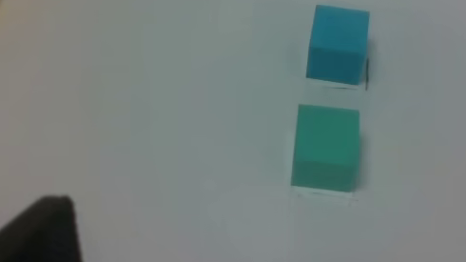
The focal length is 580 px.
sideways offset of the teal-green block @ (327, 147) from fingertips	5.0 centimeters right
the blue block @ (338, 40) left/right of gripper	right
